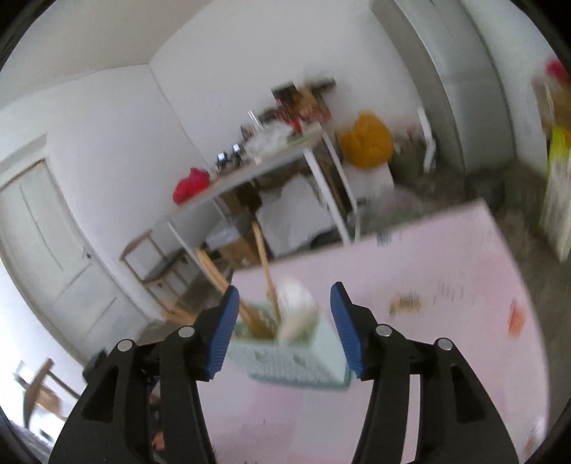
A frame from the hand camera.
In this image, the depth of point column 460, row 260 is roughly 0.30 m.
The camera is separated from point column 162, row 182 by 2.09 m.
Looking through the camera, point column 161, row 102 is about 2.12 m away.
